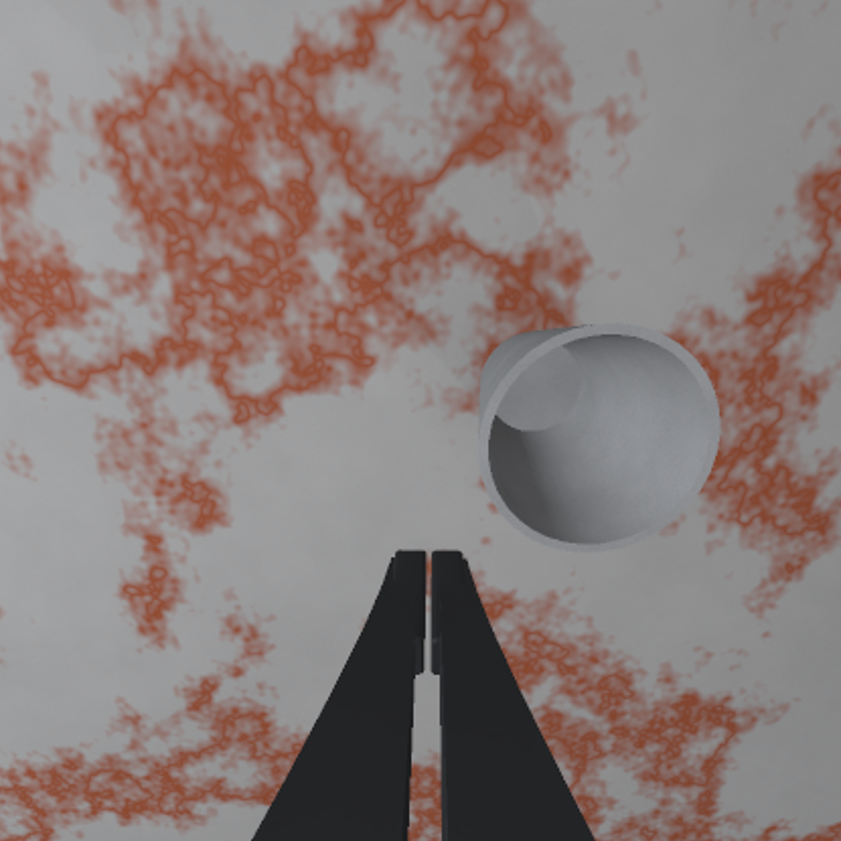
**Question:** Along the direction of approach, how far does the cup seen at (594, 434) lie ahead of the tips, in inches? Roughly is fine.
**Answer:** 4 in

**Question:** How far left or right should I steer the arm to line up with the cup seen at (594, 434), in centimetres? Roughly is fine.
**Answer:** right 7 cm

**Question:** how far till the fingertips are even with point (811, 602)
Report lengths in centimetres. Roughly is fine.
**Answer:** 14 cm

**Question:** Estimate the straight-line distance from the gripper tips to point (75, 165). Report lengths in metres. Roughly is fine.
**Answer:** 0.23 m

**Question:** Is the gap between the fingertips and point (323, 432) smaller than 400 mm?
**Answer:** yes

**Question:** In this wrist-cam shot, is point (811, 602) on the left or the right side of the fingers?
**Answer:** right

